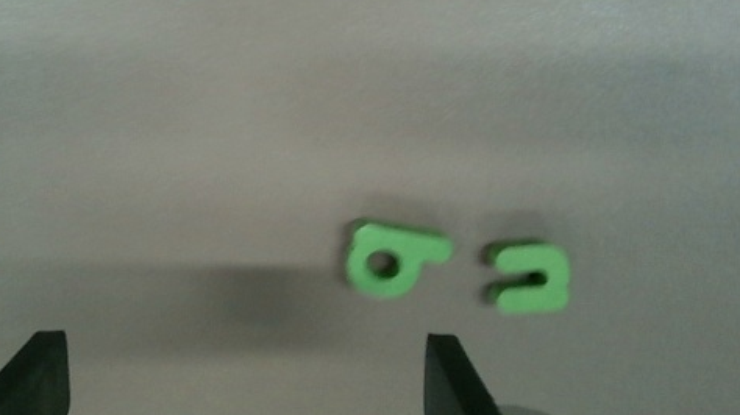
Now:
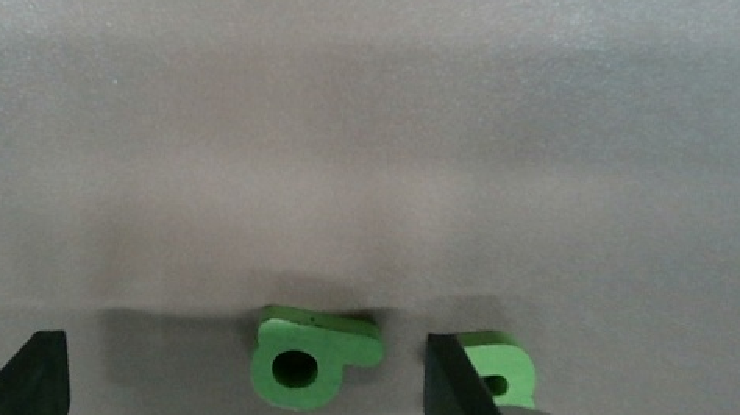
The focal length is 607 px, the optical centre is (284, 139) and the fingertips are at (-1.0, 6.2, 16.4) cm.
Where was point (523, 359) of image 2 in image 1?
[561, 258]
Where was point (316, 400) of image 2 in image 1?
[398, 289]
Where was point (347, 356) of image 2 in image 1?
[424, 253]
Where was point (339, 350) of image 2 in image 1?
[418, 248]
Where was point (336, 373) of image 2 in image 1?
[415, 267]
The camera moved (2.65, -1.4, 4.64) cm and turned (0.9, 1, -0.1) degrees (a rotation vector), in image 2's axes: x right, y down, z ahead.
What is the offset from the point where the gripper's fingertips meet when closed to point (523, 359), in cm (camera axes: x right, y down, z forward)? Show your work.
Match in image 1: (561, 258)
Lens distortion: small
With the camera's turn undone = (561, 258) rotated by (-0.9, -1, 0.1) degrees = (549, 267)
Disparity in y = 267 - 359 = -92 px
Pixels from centre = 267 - 139 = 128 px
Depth = (focal length * move down - pixels from centre * move ahead) / disparity = (607 * (-1.4) - 128 * 4.64) / (-92) = (-849.8 - 593.92) / (-92) = -1443.72 / (-92) = 15.7 cm
Right of the camera = (x - centre x) * depth / focal length = (523 - 284) * 15.7 / 607 = 6.2 cm
Down from the camera = (y - centre y) * depth / focal length = (359 - 139) * 15.7 / 607 = 5.7 cm
From the fingertips = (right, down, depth) - fingertips = (6.2, 5.7, 15.7) - (-1.0, 6.2, 16.4) = (7.2, -0.5, -0.7) cm
Would the fingertips close on that exact spot? no
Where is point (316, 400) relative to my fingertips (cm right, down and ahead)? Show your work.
Match in image 1: (398, 289)
Lens distortion: small
With the camera's turn undone = (398, 289) rotated by (-0.9, -1, 0.1) degrees = (387, 299)
Disparity in y = 299 - 400 = -101 px
Pixels from centre = 299 - 139 = 160 px
Depth = (focal length * move down - pixels from centre * move ahead) / disparity = (607 * (-1.4) - 160 * 4.64) / (-101) = (-849.8 - 742.4) / (-101) = -1592.2 / (-101) = 15.8 cm
Right of the camera = (x - centre x) * depth / focal length = (316 - 284) * 15.8 / 607 = 0.8 cm
Down from the camera = (y - centre y) * depth / focal length = (400 - 139) * 15.8 / 607 = 6.8 cm
From the fingertips = (right, down, depth) - fingertips = (0.8, 6.8, 15.8) - (-1.0, 6.2, 16.4) = (1.8, 0.6, -0.6) cm
Would the fingertips close on that exact spot? yes
